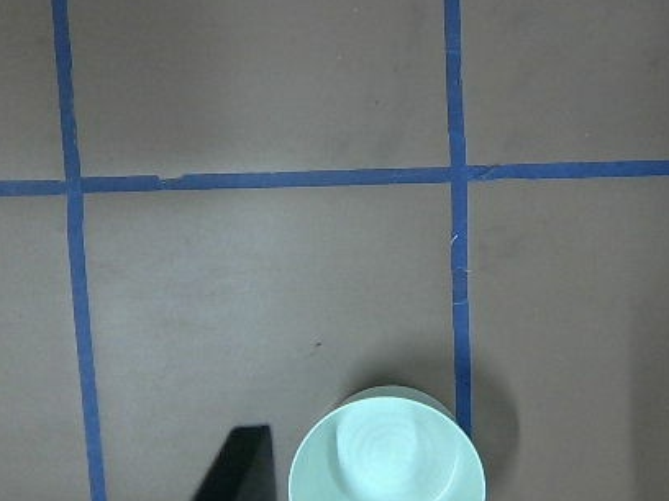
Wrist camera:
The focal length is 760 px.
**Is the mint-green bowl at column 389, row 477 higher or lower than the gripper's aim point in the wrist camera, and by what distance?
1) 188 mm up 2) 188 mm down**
2

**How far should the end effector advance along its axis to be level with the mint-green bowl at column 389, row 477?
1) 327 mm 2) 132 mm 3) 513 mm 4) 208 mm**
1

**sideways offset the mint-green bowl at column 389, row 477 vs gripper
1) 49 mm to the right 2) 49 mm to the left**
2

